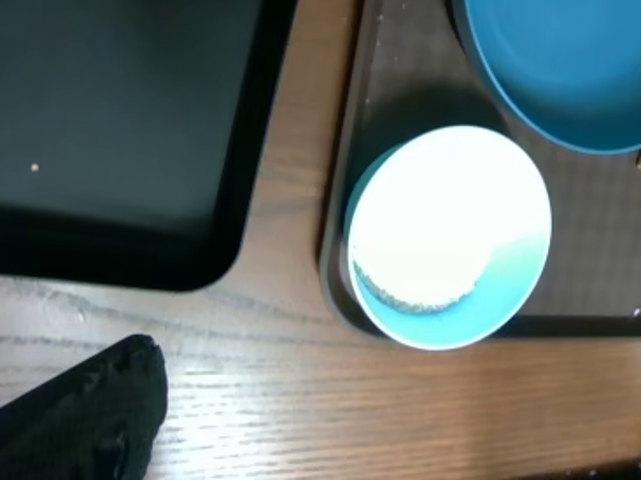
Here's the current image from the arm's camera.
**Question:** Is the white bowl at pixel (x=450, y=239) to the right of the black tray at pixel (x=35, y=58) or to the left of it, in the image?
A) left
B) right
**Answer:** B

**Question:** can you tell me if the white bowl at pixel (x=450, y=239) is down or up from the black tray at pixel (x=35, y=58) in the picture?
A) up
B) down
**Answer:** B

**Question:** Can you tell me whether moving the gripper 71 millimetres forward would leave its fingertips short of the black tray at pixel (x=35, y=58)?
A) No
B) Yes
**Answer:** B

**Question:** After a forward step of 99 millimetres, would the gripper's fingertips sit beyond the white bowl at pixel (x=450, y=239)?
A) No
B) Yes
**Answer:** A

